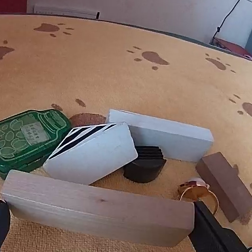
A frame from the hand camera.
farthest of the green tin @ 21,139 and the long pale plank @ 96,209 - The green tin.
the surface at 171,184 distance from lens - 19 cm.
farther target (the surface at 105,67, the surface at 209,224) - The surface at 105,67.
